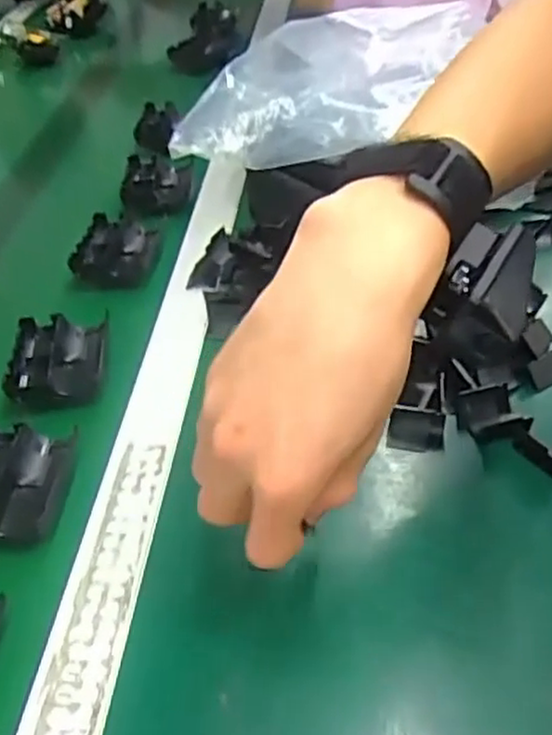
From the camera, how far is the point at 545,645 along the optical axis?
1.049ft

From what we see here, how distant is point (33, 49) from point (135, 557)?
88.3cm

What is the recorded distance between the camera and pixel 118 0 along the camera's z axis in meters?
1.452

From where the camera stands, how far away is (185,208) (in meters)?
0.664

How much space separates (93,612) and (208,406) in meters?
0.144

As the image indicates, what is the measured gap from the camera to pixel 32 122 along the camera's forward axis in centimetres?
114.6

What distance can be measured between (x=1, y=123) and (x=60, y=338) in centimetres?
78.9

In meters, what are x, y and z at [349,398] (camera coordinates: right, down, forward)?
(0.027, 0.014, 0.264)

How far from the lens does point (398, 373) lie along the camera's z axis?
0.269 meters

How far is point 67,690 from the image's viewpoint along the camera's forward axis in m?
0.315

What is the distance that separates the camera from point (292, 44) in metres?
0.571

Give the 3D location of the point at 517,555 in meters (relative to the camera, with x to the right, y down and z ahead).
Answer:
(0.127, 0.103, 0.363)

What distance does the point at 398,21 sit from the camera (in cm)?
56.0

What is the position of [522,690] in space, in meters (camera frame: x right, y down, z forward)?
(0.112, 0.150, 0.305)

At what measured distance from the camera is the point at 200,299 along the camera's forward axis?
1.753ft
